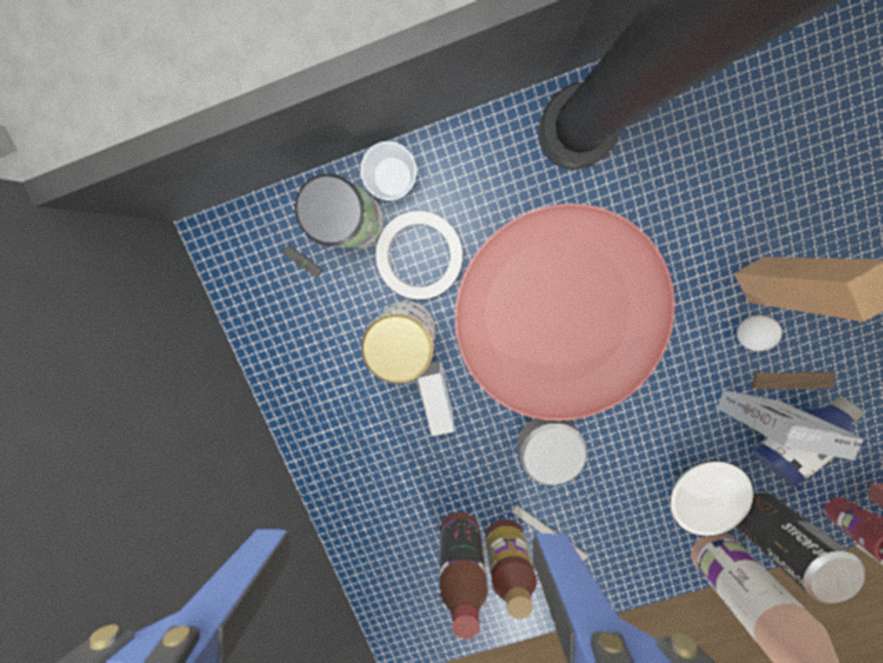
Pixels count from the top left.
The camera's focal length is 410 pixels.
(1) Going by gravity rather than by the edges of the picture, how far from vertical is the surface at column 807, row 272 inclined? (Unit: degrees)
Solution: 1 degree.
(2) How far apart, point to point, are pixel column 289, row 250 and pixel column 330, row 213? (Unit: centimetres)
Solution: 14.6 centimetres.
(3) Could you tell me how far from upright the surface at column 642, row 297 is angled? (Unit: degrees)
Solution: 67 degrees.
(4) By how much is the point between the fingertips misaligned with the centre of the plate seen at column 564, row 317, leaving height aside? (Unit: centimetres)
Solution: 15.5 centimetres.
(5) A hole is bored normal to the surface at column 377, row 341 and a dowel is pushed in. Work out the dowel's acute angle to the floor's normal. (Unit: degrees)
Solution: 0 degrees.
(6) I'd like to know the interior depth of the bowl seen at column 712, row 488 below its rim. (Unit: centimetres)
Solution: 2.2 centimetres.
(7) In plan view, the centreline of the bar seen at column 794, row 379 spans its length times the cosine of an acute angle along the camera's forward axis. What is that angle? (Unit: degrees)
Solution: 88 degrees.
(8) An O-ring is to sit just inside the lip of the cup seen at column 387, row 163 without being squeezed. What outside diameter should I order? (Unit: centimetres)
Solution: 5.7 centimetres.
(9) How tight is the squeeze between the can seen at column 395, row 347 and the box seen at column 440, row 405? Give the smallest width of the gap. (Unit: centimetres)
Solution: 1.3 centimetres.
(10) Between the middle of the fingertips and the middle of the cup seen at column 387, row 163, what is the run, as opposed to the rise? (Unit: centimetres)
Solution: 18.4 centimetres.
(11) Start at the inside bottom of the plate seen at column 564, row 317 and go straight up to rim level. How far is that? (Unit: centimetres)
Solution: 2.9 centimetres.
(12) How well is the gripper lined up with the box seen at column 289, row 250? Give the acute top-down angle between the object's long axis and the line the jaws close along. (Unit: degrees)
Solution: 37 degrees.
